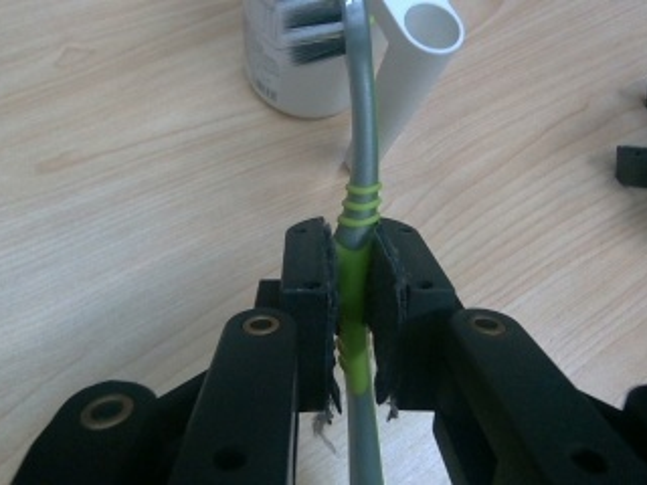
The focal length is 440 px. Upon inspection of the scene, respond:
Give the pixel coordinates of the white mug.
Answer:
(304,61)

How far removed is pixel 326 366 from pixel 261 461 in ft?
0.110

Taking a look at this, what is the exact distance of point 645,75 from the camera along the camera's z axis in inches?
11.91

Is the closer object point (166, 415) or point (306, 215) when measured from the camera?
point (166, 415)

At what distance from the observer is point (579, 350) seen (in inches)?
8.89

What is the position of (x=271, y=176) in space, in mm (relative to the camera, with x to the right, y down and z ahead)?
(-27, -34, 227)

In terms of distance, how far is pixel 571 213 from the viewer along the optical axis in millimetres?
254

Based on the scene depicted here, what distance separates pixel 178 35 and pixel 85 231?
0.124m

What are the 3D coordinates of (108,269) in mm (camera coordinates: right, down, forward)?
(-99, 13, 196)

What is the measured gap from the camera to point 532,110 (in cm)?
27.4

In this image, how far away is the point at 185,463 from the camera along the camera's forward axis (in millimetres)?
48

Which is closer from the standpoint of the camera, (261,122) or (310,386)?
(310,386)

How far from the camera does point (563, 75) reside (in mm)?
289

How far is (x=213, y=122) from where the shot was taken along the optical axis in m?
0.231

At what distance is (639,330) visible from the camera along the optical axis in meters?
0.236

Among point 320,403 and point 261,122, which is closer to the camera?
point 320,403

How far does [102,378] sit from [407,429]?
13.5 centimetres

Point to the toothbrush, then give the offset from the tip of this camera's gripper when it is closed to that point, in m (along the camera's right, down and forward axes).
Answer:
[358, 203], offset (0.002, -0.016, -0.019)

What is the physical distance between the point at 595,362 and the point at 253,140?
20.9cm
